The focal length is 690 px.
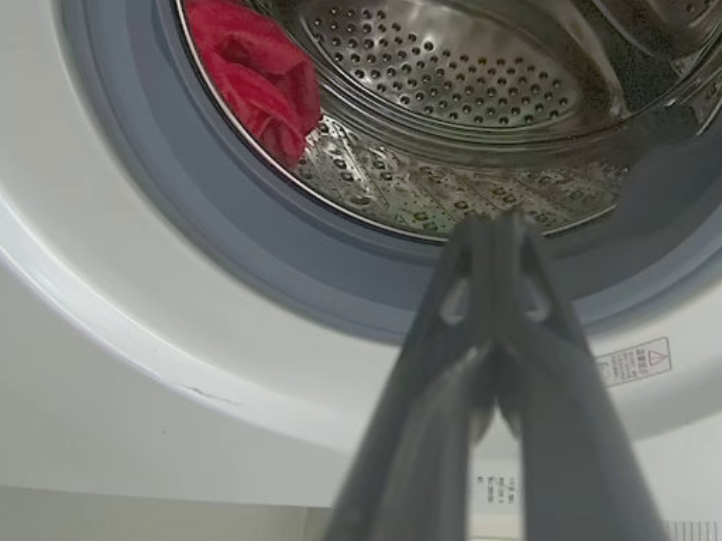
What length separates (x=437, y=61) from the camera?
2.327 ft

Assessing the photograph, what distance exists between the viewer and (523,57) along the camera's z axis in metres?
0.682

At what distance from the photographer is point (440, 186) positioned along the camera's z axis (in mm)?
727

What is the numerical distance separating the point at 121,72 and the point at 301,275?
0.135m

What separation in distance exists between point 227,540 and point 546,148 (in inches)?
33.91

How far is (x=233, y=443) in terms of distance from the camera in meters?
0.467

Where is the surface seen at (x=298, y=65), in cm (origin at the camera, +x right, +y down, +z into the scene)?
(-4.4, -14.5, 50.2)

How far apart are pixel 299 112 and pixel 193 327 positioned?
7.14 inches

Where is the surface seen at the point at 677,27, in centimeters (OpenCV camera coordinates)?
(29.6, -22.9, 60.0)

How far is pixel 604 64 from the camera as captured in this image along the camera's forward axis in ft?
2.168

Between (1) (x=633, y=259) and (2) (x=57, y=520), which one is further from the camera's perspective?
(2) (x=57, y=520)

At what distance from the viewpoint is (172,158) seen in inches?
14.44

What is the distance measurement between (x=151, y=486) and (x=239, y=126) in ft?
0.822

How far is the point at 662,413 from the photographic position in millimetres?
393

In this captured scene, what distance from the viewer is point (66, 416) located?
0.483 m

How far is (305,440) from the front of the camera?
45.1cm

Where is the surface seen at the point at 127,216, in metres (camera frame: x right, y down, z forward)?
(-0.120, -0.030, 0.397)

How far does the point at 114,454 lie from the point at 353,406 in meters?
0.161

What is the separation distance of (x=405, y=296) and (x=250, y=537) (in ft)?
3.411
